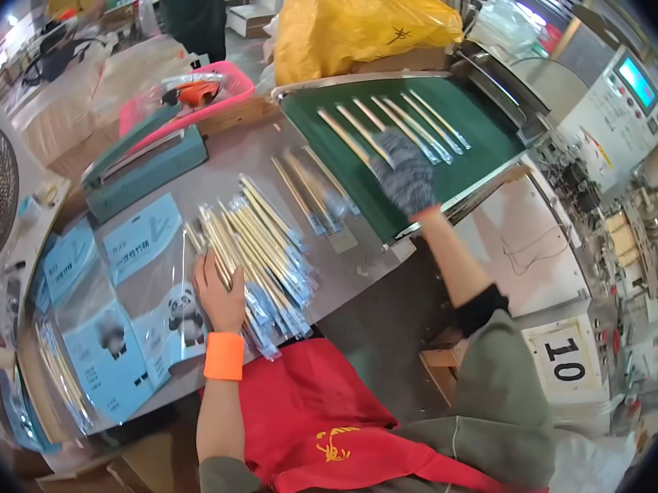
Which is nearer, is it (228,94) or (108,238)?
(108,238)

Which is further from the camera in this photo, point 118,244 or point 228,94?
point 228,94

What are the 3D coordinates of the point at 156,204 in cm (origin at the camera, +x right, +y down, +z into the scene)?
(-35.8, -8.5, 43.5)

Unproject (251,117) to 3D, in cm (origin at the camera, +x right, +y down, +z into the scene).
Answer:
(-19.5, -32.8, 56.1)

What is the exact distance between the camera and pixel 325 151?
1.480ft

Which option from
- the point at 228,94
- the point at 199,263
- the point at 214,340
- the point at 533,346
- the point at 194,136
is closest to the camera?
the point at 214,340

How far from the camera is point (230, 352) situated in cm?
32.3

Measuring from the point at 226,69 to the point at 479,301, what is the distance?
50.47 inches

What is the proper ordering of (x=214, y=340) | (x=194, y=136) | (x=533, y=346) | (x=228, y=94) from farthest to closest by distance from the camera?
(x=533, y=346)
(x=228, y=94)
(x=194, y=136)
(x=214, y=340)

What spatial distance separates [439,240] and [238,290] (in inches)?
12.33

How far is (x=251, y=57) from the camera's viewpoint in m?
1.485

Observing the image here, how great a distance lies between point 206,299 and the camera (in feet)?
1.175

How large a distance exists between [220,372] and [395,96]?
2.233 feet

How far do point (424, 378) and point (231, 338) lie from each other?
2.855 ft

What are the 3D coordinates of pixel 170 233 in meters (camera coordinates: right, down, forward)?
(-0.304, -0.023, 0.418)

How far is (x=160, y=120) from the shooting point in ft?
1.142

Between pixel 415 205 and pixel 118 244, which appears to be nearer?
pixel 415 205

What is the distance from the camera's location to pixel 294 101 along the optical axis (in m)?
0.467

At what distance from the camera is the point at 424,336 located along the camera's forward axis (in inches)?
38.40

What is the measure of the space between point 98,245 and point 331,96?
23.96 inches

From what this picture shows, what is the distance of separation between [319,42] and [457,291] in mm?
583

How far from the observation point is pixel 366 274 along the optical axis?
47.9 centimetres

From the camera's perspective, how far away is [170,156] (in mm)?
423
